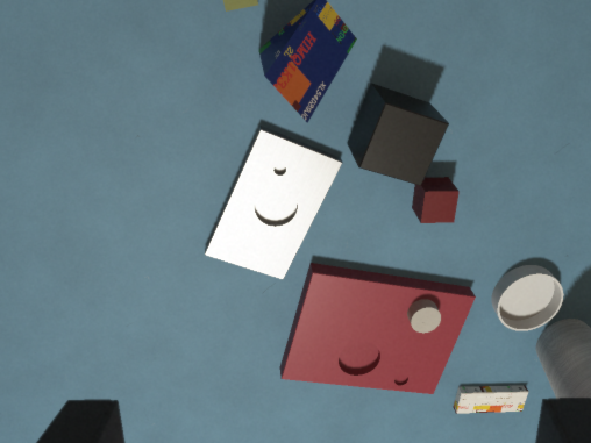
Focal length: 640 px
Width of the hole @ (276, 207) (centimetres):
3.6 centimeters
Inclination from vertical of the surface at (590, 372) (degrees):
7 degrees
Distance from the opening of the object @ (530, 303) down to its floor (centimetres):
1.4 centimeters
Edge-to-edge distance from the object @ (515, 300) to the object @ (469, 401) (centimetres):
8.5 centimeters
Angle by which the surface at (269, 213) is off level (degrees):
1 degree
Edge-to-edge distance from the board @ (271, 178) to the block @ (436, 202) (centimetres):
6.9 centimeters
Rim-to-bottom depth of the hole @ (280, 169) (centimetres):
0.6 centimeters
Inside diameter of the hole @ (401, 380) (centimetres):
1.4 centimeters
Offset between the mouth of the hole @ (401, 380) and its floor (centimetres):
0.4 centimeters
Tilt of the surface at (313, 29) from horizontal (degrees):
50 degrees
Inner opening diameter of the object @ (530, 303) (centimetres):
6.2 centimeters
